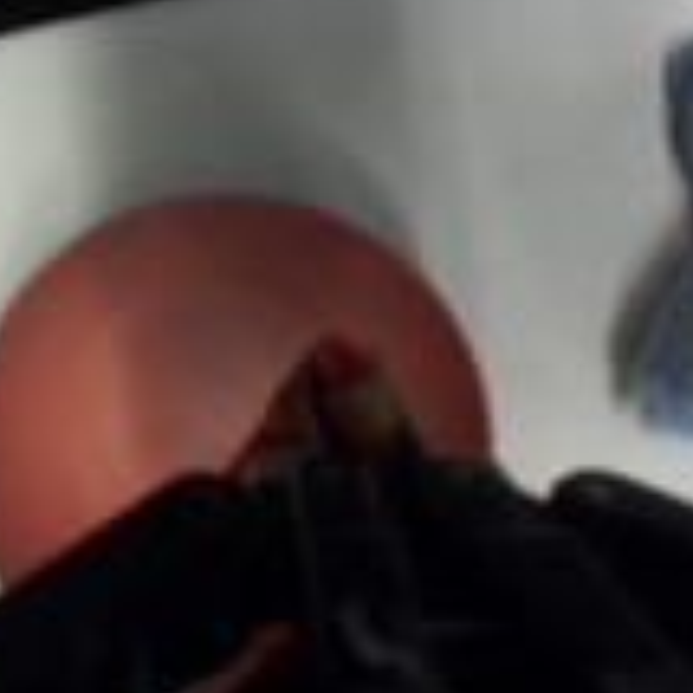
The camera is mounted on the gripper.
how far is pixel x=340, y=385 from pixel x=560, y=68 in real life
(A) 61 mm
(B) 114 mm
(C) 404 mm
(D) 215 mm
(D)
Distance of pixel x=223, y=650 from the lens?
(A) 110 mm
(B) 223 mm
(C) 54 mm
(A)
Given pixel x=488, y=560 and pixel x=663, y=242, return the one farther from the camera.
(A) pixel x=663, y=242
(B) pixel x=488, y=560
(A)
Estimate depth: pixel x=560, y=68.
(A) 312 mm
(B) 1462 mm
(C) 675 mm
(A)
